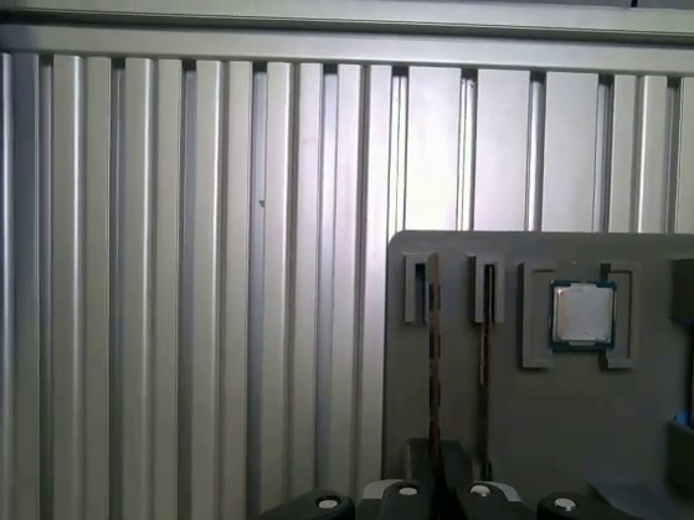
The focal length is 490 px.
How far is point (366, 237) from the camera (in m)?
0.277
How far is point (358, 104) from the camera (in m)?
0.276
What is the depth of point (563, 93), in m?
0.277
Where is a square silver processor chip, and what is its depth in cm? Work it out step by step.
Location: (584, 323)
Edges: (581, 345), (583, 282)
Size in pixels = sqrt((583 - 581)^2 + (345 - 282)^2) = 63 px
Physical size ≈ 3.4 cm
Depth = focal length * physical size / size in pixels = 490 * 3.4 / 63 = 26.4 cm
